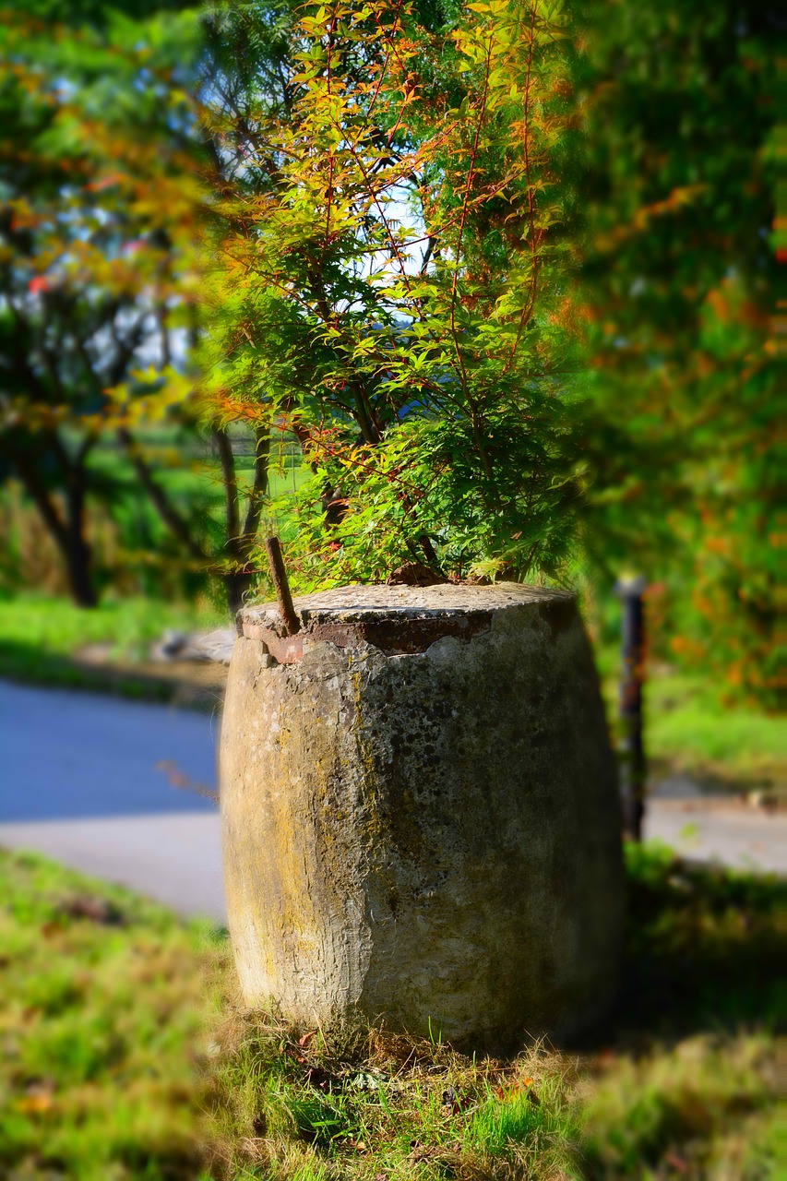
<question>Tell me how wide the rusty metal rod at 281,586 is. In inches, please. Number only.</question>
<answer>0.9</answer>
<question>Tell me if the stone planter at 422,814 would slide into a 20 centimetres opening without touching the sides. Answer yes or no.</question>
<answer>no</answer>
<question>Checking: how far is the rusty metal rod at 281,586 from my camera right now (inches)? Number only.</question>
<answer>87.3</answer>
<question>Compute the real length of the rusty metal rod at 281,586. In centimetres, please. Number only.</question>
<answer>15.5</answer>
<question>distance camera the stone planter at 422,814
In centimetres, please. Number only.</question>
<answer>214.7</answer>
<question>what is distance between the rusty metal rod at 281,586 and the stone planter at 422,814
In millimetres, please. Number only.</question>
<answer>414</answer>
